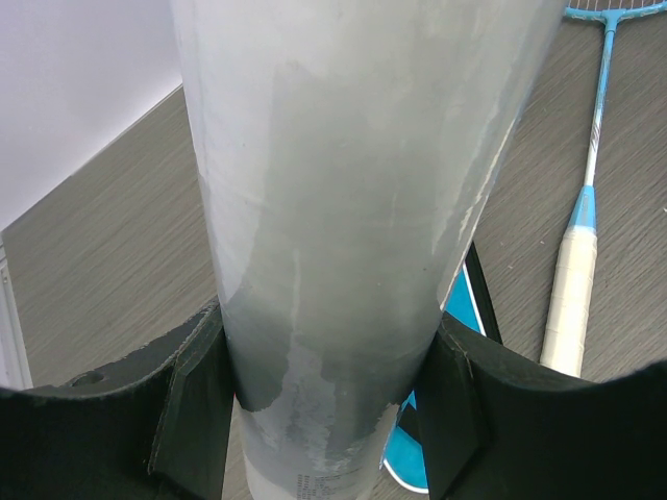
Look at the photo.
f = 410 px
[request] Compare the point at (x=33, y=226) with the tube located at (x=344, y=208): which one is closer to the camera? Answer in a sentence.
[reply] Measured from the camera, the closer of the point at (x=33, y=226) and the tube located at (x=344, y=208) is the tube located at (x=344, y=208).
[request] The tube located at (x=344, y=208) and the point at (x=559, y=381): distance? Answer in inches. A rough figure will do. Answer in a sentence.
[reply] The Euclidean distance from the tube located at (x=344, y=208) to the point at (x=559, y=381) measures 2 in.
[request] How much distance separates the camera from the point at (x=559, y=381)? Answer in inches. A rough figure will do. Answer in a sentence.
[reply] Measured from the camera, the point at (x=559, y=381) is 3 in away.
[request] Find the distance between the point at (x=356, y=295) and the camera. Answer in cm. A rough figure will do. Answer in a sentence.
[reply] Along the camera's viewing axis, the point at (x=356, y=295) is 8 cm out.
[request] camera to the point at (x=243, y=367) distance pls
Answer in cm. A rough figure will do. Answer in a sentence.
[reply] Looking through the camera, the point at (x=243, y=367) is about 11 cm away.
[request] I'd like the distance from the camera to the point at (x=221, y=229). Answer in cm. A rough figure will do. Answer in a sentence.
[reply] The point at (x=221, y=229) appears at a camera distance of 8 cm.
